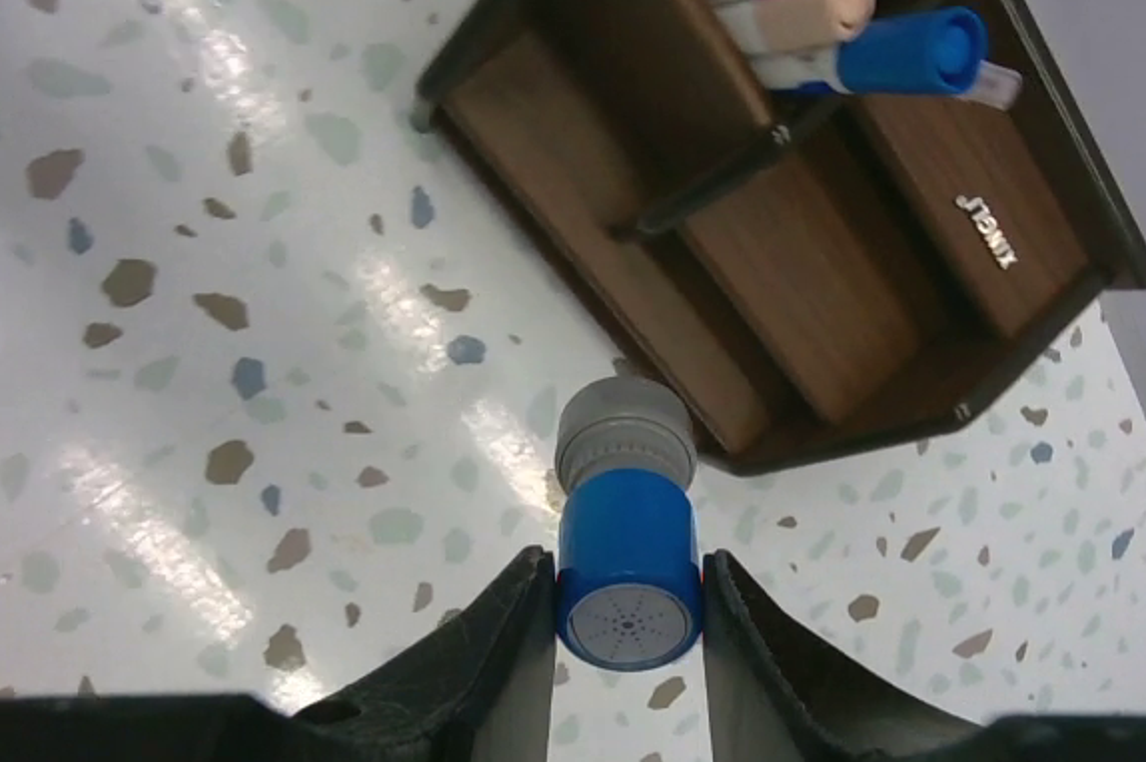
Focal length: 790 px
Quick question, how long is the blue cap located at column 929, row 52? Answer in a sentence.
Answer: At its longest, the blue cap located at column 929, row 52 measures roughly 3.3 cm.
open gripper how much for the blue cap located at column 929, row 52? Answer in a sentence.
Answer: The physical width of the blue cap located at column 929, row 52 comes out to 1.6 cm.
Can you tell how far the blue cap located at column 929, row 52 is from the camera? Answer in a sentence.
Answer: The distance between the lens and the blue cap located at column 929, row 52 is 16.1 cm.
